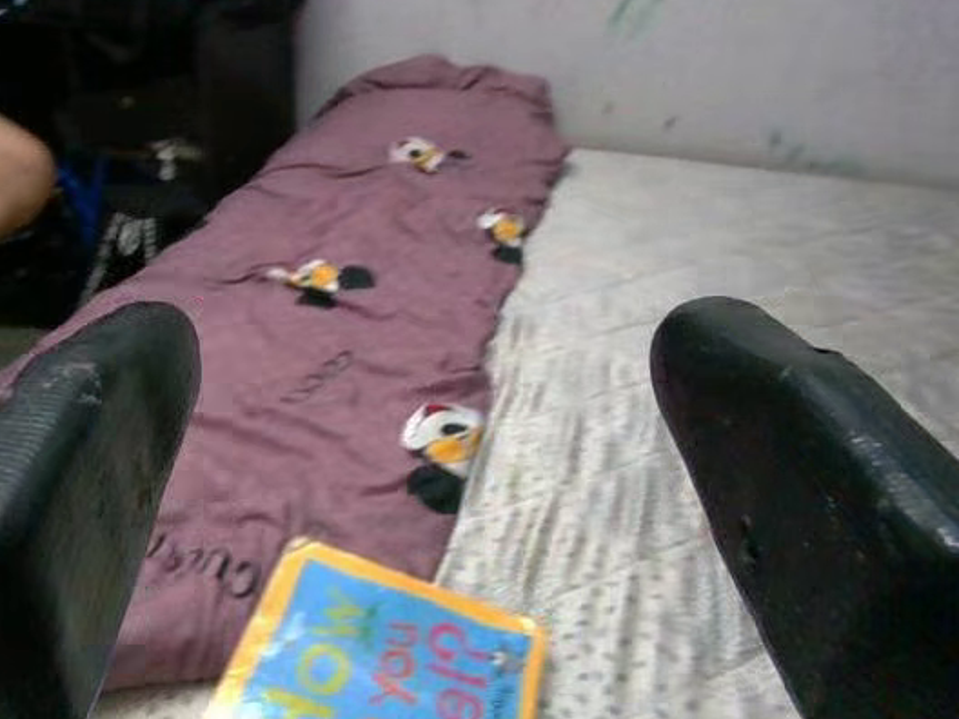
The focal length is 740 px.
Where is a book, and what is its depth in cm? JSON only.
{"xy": [389, 670], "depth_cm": 46.2}
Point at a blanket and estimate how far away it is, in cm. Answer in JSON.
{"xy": [344, 276], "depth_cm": 92.7}
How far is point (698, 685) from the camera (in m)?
0.48
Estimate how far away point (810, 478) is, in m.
0.07
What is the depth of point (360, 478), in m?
0.62
